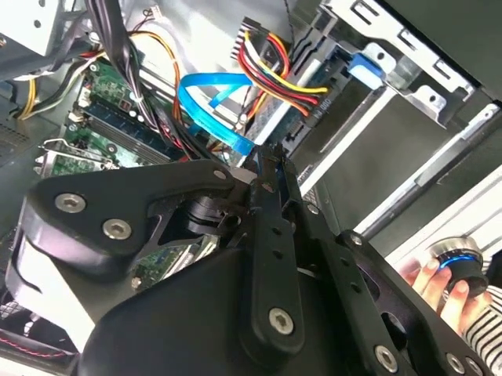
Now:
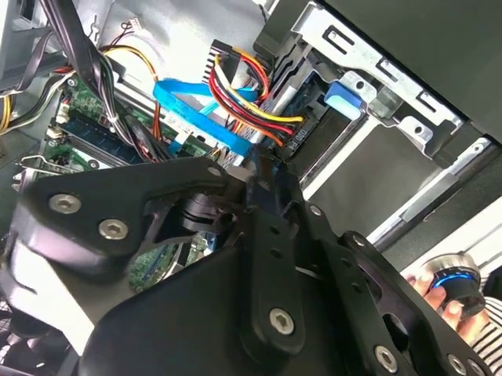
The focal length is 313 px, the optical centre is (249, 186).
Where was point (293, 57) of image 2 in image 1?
[311, 39]
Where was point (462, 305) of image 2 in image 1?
[468, 285]
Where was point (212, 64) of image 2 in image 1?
[242, 40]
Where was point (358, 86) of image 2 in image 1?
[379, 57]
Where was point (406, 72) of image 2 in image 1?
[424, 41]
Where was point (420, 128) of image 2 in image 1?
[434, 97]
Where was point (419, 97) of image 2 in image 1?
[435, 65]
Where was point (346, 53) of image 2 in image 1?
[370, 24]
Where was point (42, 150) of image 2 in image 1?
[62, 134]
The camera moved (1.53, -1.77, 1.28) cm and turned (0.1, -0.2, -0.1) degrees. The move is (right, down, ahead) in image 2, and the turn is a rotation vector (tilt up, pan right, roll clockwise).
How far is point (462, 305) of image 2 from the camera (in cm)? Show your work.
Match in image 1: (468, 285)
Lens distortion: small
With the camera's turn undone = (468, 285) rotated by (-0.1, 0.2, 0.1) degrees = (470, 286)
Shift in y = 286 − 305 = -19 px
Pixels from centre = 286 − 186 = 100 px
Depth = (focal length × move down − pixels from centre × move ahead) / shift = (313 × (-1.77) − 100 × 1.28) / (-19) = (-554.01 − 128) / (-19) = -682.01 / (-19) = 35.9 cm
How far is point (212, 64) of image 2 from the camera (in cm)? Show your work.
Match in image 1: (242, 40)
Lens distortion: small
With the camera's turn undone = (242, 40) rotated by (-0.1, 0.2, 0.1) degrees = (243, 41)
Shift in x = 243 − 212 = 31 px
Pixels from centre = 243 − 249 = -6 px
Depth = (focal length × move right − pixels from centre × move ahead) / shift = (313 × 1.53 − (-6) × 1.28) / 31 = (478.89 − (-7.68)) / 31 = 486.57 / 31 = 15.7 cm
